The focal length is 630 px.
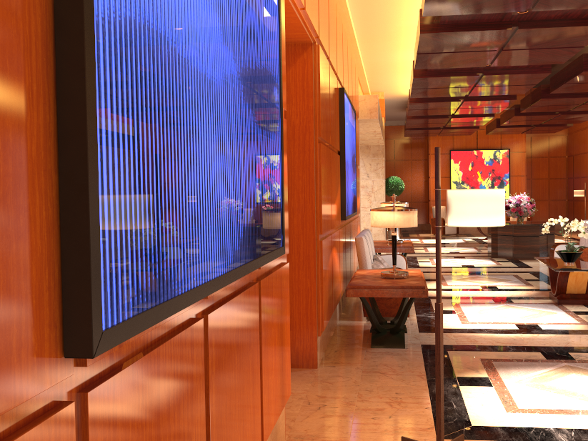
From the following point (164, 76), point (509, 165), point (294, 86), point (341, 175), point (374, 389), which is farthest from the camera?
point (509, 165)

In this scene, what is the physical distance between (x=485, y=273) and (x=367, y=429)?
25.2 ft

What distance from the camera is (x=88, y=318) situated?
115cm

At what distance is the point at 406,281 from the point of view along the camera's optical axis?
5.83m

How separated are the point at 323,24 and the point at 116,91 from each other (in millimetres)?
4430

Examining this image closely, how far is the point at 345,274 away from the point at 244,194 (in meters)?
5.27

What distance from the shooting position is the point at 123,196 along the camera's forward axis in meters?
1.30

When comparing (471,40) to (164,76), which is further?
(471,40)

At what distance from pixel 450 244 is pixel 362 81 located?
6.55 metres

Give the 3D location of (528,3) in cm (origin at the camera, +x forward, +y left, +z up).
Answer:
(619, -233, 215)

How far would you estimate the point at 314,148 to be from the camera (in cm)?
513

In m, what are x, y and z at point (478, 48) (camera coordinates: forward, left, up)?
(8.10, -2.39, 2.23)

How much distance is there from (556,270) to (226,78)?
6276mm

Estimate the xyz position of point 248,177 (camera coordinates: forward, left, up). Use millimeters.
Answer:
(2384, 171, 161)

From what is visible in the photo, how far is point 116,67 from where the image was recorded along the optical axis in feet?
4.17

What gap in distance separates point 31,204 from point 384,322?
219 inches

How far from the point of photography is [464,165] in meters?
21.3

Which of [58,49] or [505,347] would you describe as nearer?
[58,49]

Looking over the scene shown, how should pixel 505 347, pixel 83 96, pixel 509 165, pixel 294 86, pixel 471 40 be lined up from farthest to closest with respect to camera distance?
pixel 509 165 → pixel 471 40 → pixel 505 347 → pixel 294 86 → pixel 83 96

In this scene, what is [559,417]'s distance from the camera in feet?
12.9

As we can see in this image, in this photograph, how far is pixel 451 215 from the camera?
3.27 meters

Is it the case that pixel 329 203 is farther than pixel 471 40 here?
No

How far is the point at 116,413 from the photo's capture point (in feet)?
4.53
